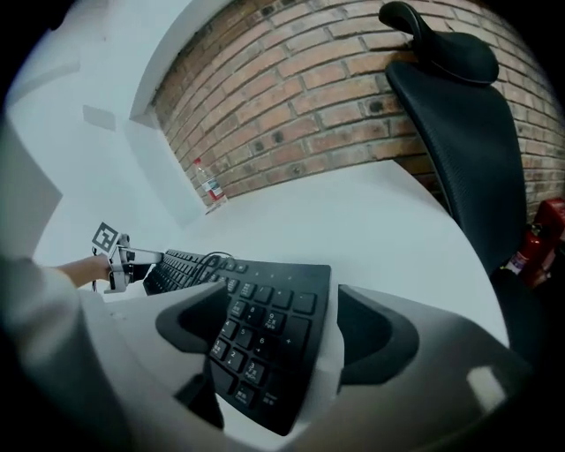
Operator: Which one is farther, camera-wise: pixel (365,299) or pixel (265,99)?
Robot: pixel (265,99)
Operator: Distance of pixel (354,199) from the lens in centimetres? A rough figure will do.
Robot: 21
Operator: How far does the camera sit from pixel (305,178) in centimetres? A rough figure will do.
Robot: 41
Operator: Estimate depth: pixel (234,203). Use centimetres. A rough figure will do.
Robot: 50
Operator: the depth at pixel (358,275) in centimetres? A rough figure will do.
Robot: 11
